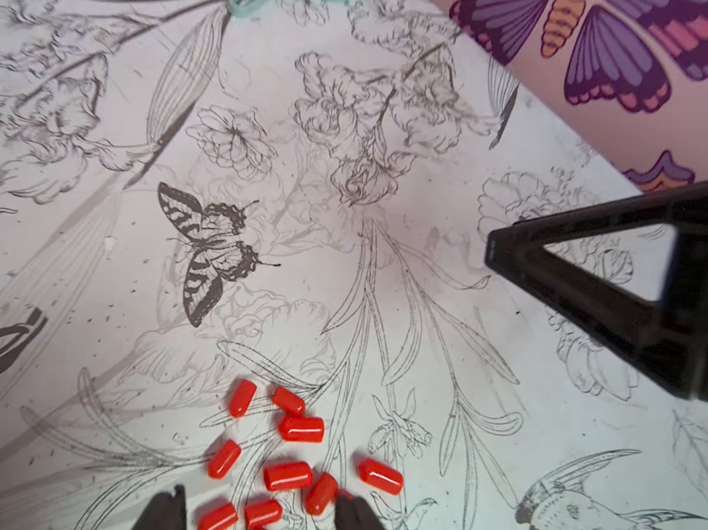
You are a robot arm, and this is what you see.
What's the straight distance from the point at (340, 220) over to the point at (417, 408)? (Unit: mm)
Close to 122mm.

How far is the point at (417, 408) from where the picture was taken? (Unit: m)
The camera is 0.271m from the point at (417, 408).

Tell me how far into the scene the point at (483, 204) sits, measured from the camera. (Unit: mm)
Depth: 375mm.

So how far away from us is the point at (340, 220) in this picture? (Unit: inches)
Its depth is about 12.2in.

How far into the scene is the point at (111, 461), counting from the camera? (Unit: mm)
About 190mm.

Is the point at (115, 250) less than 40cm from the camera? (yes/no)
yes

